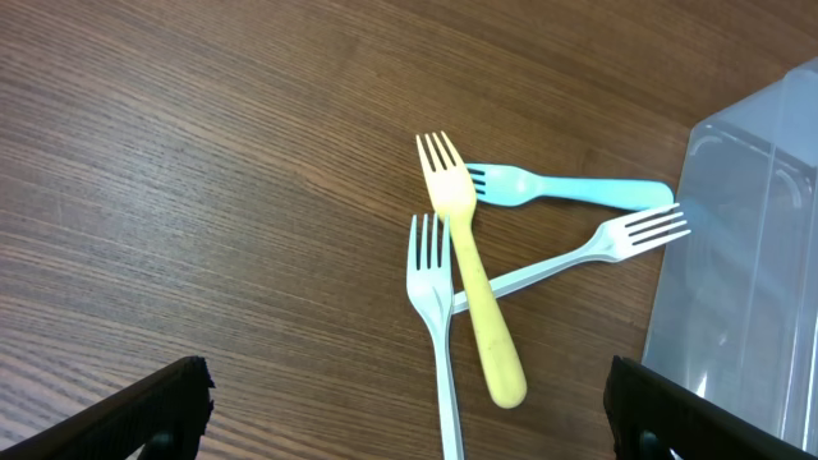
Listing them right to left as the camera sees them, which should I name first, the pale blue handle located at x=626, y=193 or the yellow fork located at x=450, y=184?
The pale blue handle
Suppose the image is cut down the middle and the two halves trade places. Would the pale blue handle located at x=626, y=193 then sit in the left-hand half?
Yes
Reading the image line by line, starting at the top like a page of text, which of the yellow utensil handle located at x=504, y=375 or the white fork located at x=617, y=242 comes later?
The yellow utensil handle
Taking x to grow rightward, would the offset dx = x_object - x_centre for the white fork located at x=617, y=242 be positive or negative?
Positive
